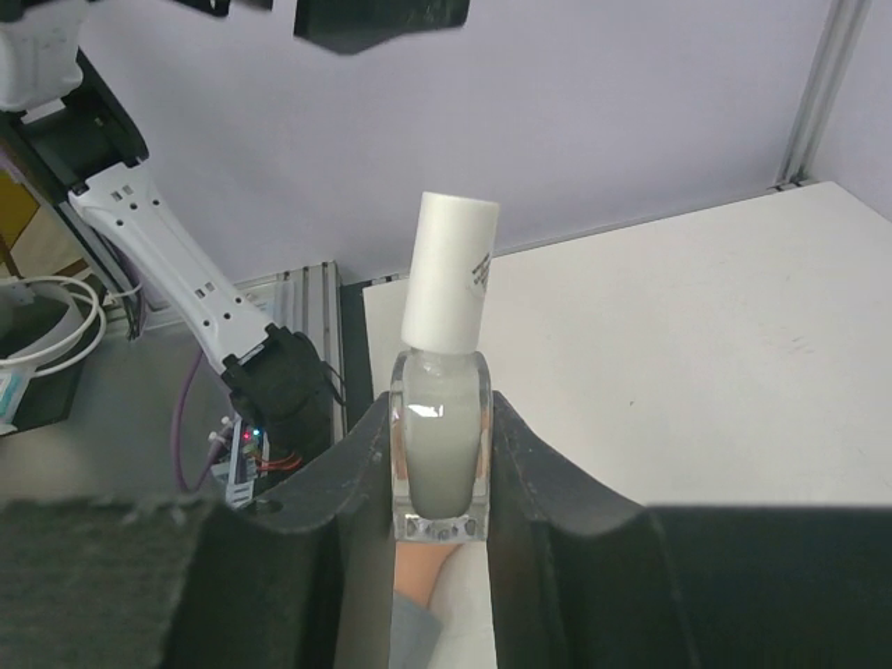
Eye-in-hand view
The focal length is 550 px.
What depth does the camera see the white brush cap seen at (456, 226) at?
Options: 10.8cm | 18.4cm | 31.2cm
10.8cm

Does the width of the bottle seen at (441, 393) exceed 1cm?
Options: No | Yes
Yes

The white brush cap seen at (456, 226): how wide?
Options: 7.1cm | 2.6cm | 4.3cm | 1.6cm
1.6cm

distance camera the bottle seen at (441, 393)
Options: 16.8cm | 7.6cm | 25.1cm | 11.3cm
11.3cm

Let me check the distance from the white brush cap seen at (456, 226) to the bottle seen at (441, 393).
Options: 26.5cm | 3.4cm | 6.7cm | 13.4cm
3.4cm

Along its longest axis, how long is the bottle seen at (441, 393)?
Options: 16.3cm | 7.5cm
7.5cm

